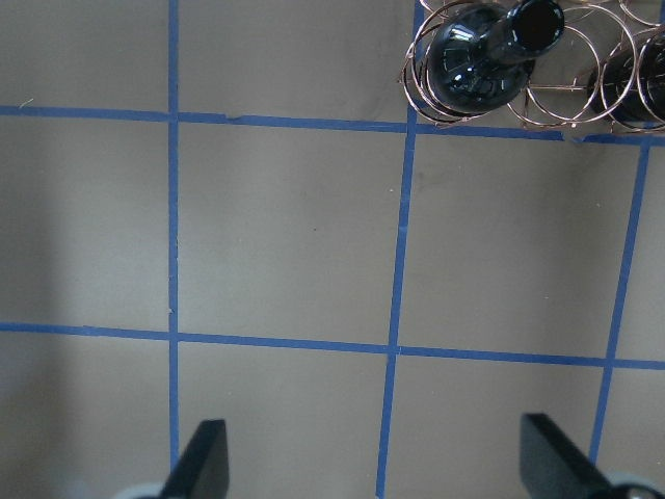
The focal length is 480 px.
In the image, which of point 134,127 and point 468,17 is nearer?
point 468,17

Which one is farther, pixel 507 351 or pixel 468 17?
pixel 507 351

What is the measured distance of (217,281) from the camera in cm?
52.6

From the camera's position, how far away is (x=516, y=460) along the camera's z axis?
21.82 inches

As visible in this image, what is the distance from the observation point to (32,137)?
504mm

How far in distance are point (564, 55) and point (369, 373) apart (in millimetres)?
387

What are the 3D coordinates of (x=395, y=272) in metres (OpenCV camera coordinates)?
(0.061, 0.029, 0.518)

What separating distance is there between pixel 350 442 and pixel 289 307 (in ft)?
0.578

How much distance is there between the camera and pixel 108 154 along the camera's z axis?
1.655 feet

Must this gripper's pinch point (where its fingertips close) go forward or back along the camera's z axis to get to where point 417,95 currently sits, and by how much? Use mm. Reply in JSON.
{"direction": "forward", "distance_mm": 286}

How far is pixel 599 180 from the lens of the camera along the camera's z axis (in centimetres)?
49.3

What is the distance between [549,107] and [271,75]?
28.1 cm

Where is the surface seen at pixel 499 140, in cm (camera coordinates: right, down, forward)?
(16.4, -10.8, 48.9)

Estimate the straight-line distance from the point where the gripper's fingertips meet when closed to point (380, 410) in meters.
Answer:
0.410

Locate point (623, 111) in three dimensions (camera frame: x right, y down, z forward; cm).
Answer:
(24.6, -11.6, 41.2)

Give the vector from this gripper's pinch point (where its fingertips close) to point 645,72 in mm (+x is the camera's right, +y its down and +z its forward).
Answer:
(225, -194, 207)

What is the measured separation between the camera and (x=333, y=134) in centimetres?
49.4

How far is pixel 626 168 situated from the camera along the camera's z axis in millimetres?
490

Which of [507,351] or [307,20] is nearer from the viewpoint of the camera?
[307,20]

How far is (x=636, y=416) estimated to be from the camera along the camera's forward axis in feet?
1.770

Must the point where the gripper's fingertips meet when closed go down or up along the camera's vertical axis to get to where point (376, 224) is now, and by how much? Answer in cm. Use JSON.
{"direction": "up", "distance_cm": 8.4}

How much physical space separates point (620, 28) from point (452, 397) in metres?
0.418

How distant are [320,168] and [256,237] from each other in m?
0.101

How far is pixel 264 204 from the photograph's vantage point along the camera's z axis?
509 mm

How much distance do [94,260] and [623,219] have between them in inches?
22.37
